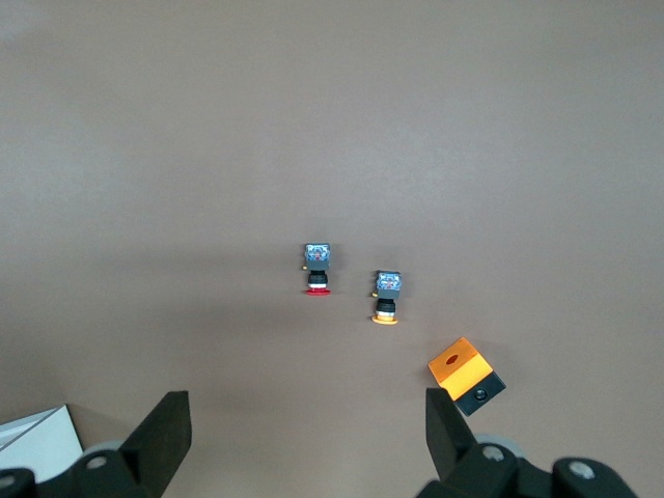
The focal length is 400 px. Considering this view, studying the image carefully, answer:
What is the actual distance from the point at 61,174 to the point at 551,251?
758 mm

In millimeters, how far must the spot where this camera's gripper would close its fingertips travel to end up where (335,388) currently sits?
503

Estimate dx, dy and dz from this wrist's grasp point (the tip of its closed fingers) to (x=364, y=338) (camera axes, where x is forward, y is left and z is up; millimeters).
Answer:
(467, -58, -78)

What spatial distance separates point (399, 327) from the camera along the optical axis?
62.7cm

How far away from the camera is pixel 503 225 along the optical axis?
0.606 m

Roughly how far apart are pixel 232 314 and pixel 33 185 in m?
0.365

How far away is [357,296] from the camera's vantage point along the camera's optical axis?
62.3 cm

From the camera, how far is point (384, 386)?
0.639 metres

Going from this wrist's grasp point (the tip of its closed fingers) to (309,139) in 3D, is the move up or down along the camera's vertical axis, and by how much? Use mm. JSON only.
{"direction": "up", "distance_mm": 225}

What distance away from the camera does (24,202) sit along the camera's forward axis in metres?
0.614

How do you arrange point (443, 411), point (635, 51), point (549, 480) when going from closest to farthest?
point (549, 480) → point (443, 411) → point (635, 51)

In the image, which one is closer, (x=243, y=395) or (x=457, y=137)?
(x=457, y=137)

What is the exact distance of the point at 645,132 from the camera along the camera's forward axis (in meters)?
0.586

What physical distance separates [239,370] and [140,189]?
0.321 m

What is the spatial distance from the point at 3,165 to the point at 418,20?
66.0 cm

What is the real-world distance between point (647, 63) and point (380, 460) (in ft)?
2.377

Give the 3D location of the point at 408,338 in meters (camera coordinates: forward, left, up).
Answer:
(0.629, -0.116, -0.138)

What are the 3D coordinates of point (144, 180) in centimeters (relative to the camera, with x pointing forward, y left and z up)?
(60.8, 28.9, 10.8)

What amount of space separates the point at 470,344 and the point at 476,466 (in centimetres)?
52.4

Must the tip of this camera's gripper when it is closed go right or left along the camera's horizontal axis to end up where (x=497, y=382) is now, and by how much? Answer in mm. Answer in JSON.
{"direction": "right", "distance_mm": 239}

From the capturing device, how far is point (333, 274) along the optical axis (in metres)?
0.619

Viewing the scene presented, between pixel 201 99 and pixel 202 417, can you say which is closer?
pixel 201 99

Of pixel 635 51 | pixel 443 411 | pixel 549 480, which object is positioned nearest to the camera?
pixel 549 480

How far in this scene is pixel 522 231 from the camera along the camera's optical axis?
606mm

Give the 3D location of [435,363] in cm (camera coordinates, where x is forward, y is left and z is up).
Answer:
(61.8, -15.5, -17.4)

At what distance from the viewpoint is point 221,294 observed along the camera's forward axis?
2.054 ft

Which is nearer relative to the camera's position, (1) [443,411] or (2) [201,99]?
(1) [443,411]
